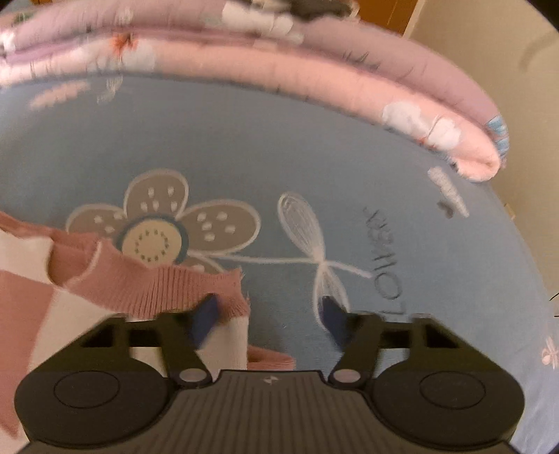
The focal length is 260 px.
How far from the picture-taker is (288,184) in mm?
287

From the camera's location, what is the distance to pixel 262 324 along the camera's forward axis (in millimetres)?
182

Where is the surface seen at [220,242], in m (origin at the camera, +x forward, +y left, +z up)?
(0.220, 0.045, -0.001)

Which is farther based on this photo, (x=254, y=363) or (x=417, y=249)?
(x=417, y=249)

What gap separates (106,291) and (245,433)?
158mm

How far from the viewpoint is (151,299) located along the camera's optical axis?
0.524 ft

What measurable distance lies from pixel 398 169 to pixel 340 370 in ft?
1.332

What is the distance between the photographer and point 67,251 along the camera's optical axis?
16.3 centimetres

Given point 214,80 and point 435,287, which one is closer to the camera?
point 435,287

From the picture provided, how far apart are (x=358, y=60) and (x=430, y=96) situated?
7.23 inches

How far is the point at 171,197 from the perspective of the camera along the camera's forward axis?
0.239 meters

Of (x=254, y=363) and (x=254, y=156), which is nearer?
(x=254, y=363)

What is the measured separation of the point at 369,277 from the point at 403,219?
0.121 m

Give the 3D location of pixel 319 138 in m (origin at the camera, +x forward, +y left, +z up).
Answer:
(0.374, -0.070, 0.157)

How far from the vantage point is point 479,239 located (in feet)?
1.121

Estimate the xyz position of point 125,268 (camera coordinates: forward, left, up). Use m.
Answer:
(0.166, 0.108, -0.020)

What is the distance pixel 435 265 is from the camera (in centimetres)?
26.7

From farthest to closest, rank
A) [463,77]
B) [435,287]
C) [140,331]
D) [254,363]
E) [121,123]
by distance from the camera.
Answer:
1. [463,77]
2. [121,123]
3. [435,287]
4. [254,363]
5. [140,331]

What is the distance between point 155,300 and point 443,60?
0.670 m

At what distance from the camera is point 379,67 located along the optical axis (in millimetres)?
405

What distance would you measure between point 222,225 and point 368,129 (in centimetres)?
38.0

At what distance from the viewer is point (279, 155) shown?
319 millimetres

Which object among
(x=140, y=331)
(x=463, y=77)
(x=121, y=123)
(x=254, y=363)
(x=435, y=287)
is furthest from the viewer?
(x=463, y=77)
